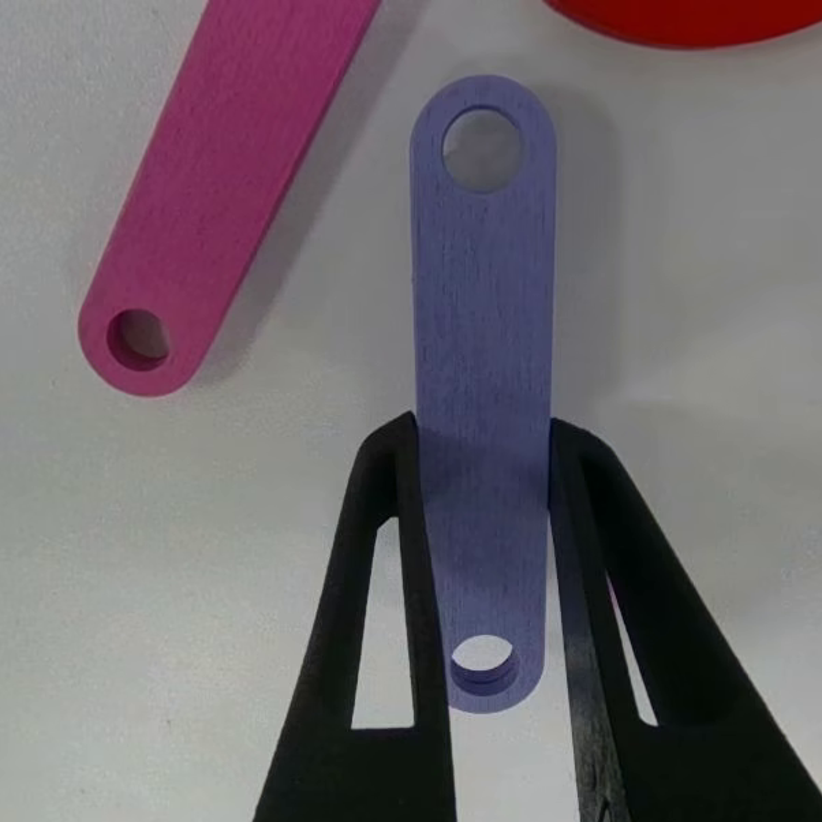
1. What's the distance to the purple bar from the camera position in centimeters?
The purple bar sits about 11.3 centimetres away.
2. Quick check: width of the purple bar in centimeters?
Maybe 1.7 centimetres.
3. Could you tell me how long the purple bar is in the real world in centimeters?
I make the purple bar about 8.7 centimetres.
